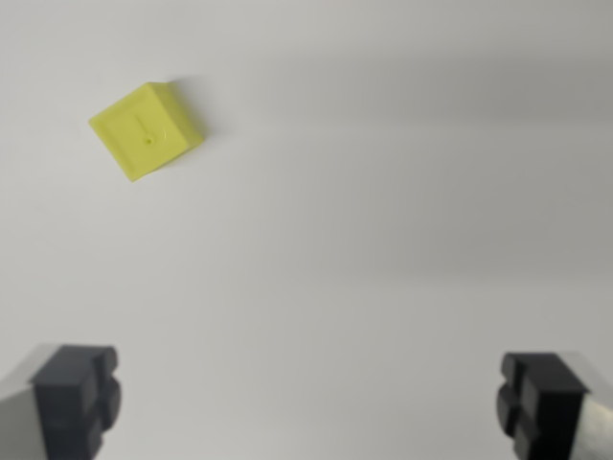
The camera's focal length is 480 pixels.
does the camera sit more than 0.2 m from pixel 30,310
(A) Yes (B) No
A
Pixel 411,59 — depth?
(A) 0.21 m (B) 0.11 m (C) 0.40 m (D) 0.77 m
C
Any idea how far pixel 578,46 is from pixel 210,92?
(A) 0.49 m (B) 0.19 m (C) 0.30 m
C
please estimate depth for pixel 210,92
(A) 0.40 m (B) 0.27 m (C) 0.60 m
A
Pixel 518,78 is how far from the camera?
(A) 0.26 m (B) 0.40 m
B
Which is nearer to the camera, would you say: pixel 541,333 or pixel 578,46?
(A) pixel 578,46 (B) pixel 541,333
A
